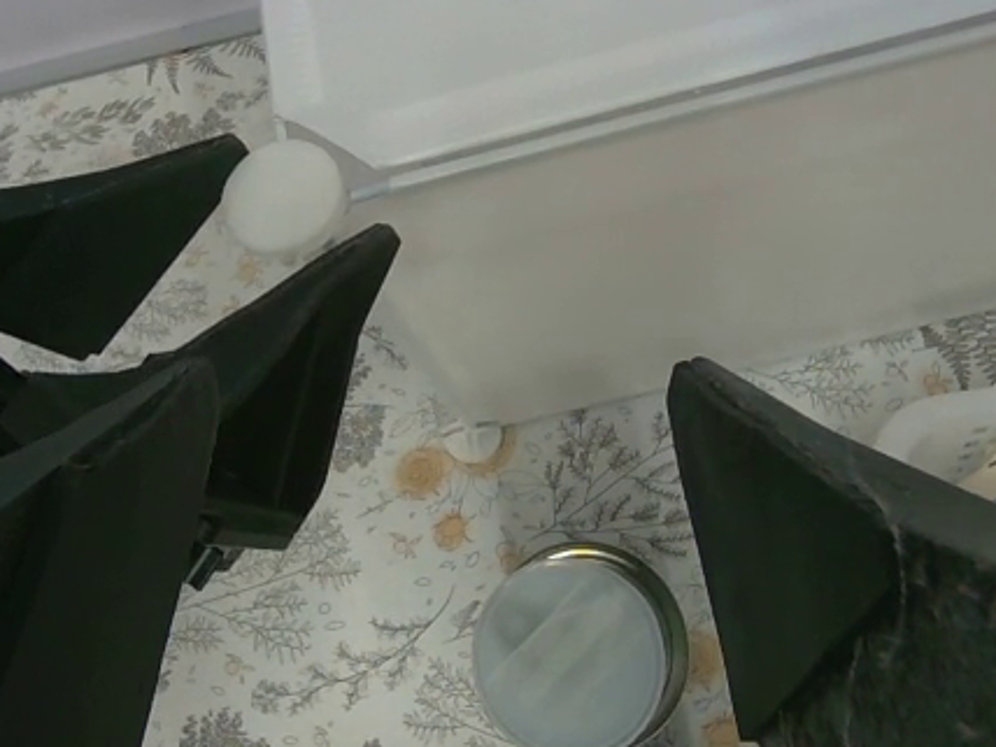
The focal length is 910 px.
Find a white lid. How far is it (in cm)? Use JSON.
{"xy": [571, 648], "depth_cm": 32.3}
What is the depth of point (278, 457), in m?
0.216
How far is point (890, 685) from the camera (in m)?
0.075
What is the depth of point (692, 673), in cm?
46.8
